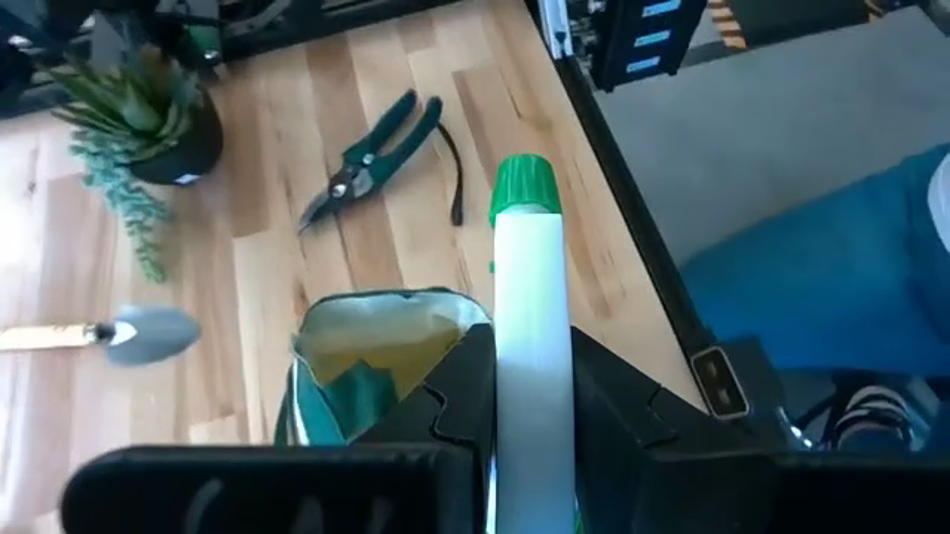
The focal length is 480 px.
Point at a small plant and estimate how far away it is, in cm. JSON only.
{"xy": [140, 97], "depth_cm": 32.9}
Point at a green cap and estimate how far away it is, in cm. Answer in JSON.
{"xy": [526, 184], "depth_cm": 10.3}
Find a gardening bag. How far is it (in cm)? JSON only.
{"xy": [374, 338], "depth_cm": 21.9}
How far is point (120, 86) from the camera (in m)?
0.32
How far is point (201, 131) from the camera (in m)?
0.39
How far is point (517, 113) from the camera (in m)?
0.43
